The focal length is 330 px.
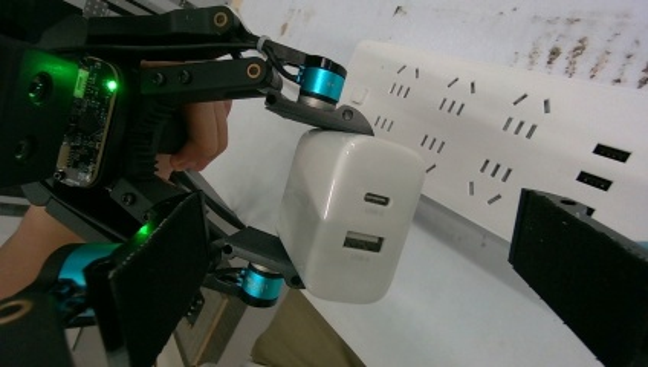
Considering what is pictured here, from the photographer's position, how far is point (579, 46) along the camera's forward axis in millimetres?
188

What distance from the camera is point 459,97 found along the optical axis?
20.1cm

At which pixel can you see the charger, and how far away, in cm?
(347, 213), 7.8 cm

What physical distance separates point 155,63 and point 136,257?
0.244 ft

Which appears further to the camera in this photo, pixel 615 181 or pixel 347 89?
pixel 347 89

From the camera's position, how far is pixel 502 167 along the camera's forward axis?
0.177 m

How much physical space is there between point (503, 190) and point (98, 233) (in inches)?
7.09

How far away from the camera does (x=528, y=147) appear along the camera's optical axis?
170 mm

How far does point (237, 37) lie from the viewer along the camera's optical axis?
103 millimetres

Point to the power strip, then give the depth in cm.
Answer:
(495,130), 18.3 cm

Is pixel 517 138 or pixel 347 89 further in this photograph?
pixel 347 89

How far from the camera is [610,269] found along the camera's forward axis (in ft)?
0.265

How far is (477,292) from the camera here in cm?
20.0

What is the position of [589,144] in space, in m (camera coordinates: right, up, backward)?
(0.123, 0.018, -0.153)

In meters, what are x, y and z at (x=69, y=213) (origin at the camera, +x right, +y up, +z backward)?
(-0.079, -0.009, -0.102)

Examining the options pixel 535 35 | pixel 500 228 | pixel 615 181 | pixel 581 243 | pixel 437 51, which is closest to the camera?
pixel 581 243

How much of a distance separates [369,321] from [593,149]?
0.177m

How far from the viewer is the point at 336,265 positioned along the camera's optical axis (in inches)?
3.17

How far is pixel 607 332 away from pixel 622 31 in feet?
0.573
